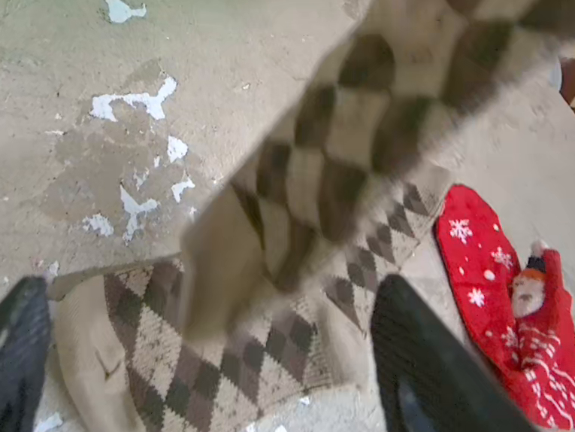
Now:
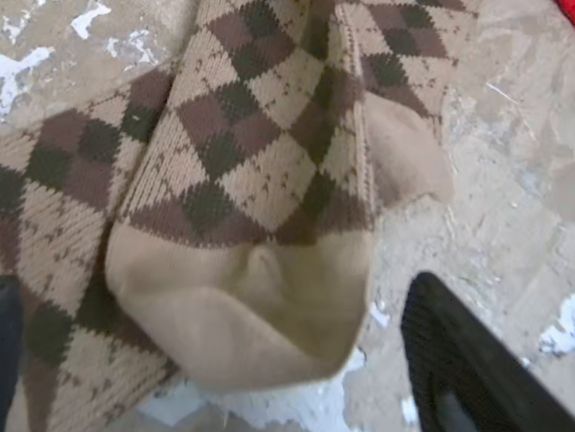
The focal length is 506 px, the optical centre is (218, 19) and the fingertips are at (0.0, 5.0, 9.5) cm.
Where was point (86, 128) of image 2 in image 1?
[177, 276]
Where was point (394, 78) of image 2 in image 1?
[347, 298]
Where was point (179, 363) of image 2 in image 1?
out of view
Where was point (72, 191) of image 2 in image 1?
[167, 318]
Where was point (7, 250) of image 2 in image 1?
[129, 346]
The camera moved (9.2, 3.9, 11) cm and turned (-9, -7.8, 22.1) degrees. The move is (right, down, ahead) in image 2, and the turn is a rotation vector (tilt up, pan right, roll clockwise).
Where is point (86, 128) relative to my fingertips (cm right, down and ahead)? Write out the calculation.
Same point in image 1: (177, 276)
Lens distortion: small
Without the rotation = (177, 276) rotated by (9, 7.8, -22.1) degrees = (325, 170)
Parallax in x = 325 - 86 = 239 px
Pixels from centre = 325 - 218 = 107 px
Depth = (focal length · move right - pixels from centre · move ahead) / parallax = (506 · 9.2 - 107 · 11) / 239 = (4655.2 - 1177) / 239 = 3478.2 / 239 = 14.6 cm
Right of the camera ≈ -3.8 cm
Down from the camera ≈ 2.9 cm
Offset = (right, down, depth) - fingertips = (-3.8, 2.9, 14.6) - (0.0, 5.0, 9.5) = (-3.8, -2.1, 5.1) cm
Between the fingers? no
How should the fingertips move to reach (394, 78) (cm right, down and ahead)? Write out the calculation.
Same point in image 1: (347, 298)
Lens distortion: small, but non-square pixels can throw off triangulation
Estimated depth ≈ 18.2 cm
Right of the camera = (x - centre x) · depth / focal length = (394 - 218) · 18.2 / 506 = 6.3 cm
Down from the camera = (y - centre y) · depth / focal length = (78 - 19) · 18.2 / 506 = 2.1 cm
Offset = (right, down, depth) - fingertips = (6.3, 2.1, 18.2) - (0.0, 5.0, 9.5) = (6.3, -2.9, 8.7) cm
Between the fingers? no
